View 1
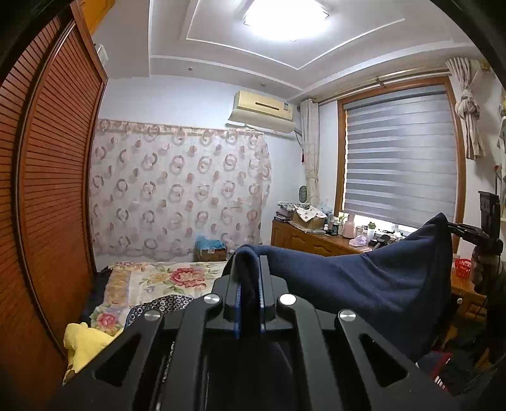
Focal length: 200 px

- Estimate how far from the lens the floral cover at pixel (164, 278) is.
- about 1.24 m
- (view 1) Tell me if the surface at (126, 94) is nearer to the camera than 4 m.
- yes
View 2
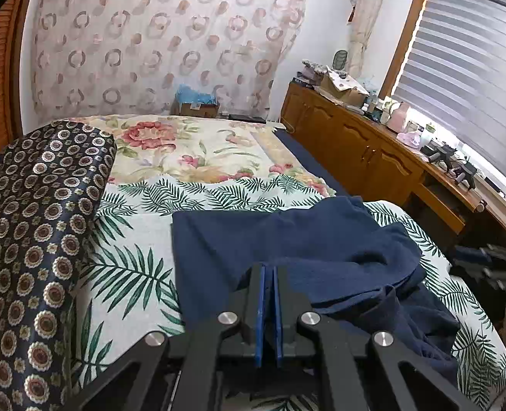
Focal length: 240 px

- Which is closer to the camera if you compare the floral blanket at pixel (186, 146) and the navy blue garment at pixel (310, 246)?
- the navy blue garment
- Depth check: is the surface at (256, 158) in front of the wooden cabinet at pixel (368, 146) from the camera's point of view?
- yes
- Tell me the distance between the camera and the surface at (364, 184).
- about 1.43 m
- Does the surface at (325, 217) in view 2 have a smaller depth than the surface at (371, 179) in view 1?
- yes
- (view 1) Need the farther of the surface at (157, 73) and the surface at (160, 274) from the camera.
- the surface at (157, 73)
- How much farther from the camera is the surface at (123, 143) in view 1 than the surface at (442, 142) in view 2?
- 0.53 m
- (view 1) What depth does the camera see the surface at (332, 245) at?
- about 1.71 m
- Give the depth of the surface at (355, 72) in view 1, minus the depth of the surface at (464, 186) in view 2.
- 0.49 m
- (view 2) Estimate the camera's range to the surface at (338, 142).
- about 1.61 m
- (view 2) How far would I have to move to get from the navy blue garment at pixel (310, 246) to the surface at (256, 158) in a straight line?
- about 0.83 m
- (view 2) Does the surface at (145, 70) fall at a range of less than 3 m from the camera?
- yes
